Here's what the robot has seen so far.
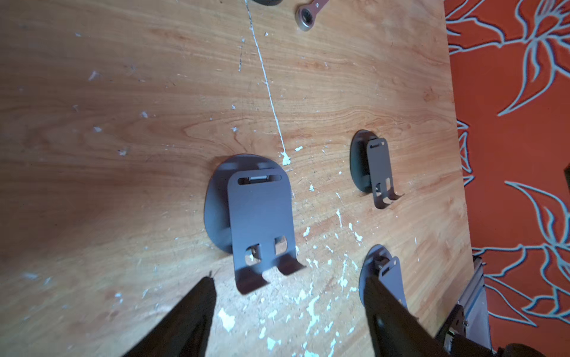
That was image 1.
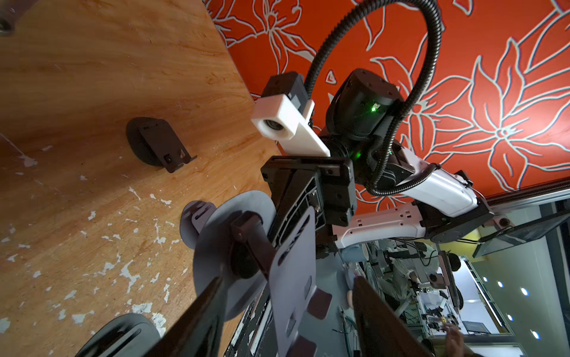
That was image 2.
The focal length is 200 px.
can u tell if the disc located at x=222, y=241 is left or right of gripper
Left.

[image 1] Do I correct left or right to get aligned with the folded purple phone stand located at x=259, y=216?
Left.

